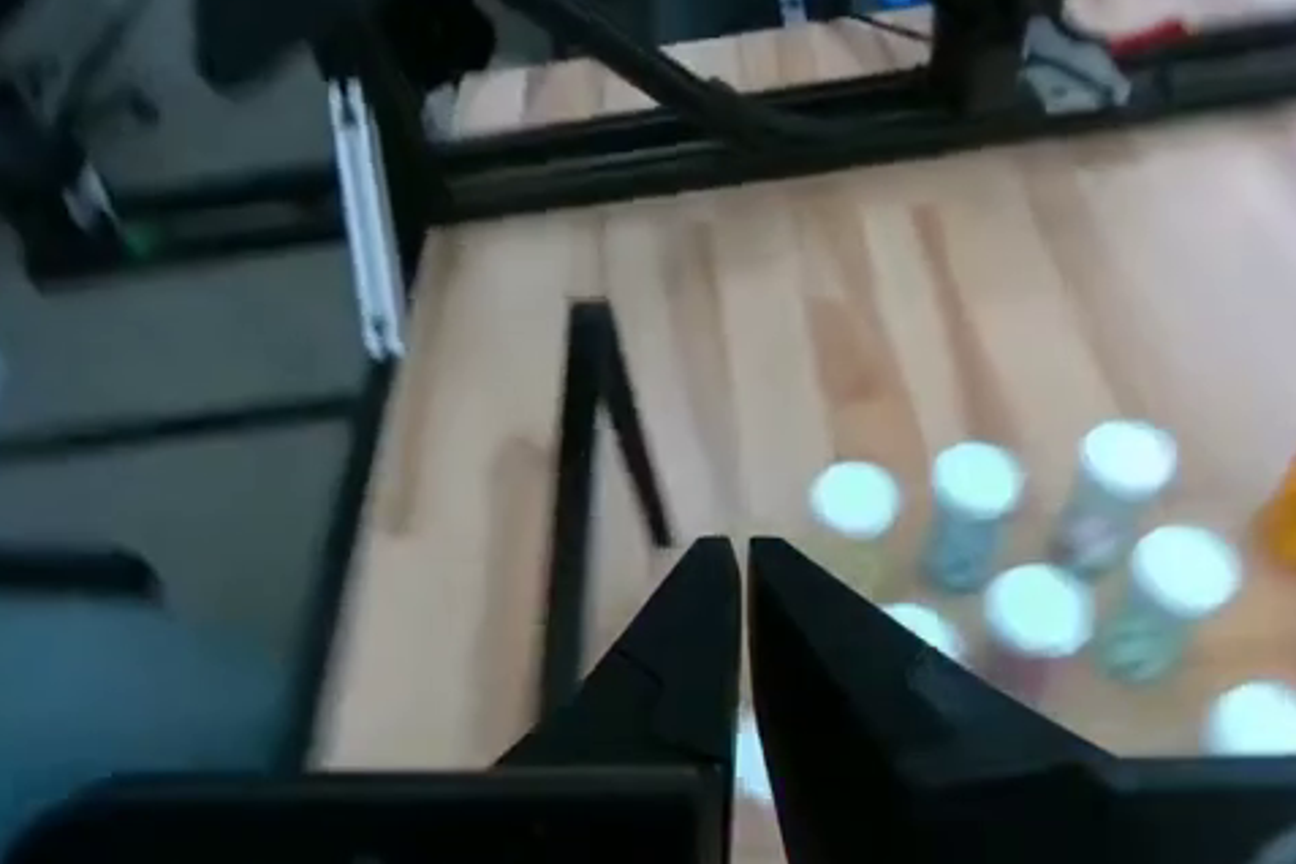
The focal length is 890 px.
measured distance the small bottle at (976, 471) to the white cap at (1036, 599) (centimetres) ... 5
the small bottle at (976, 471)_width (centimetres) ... 2
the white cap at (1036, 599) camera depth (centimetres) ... 25
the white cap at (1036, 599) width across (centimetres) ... 3
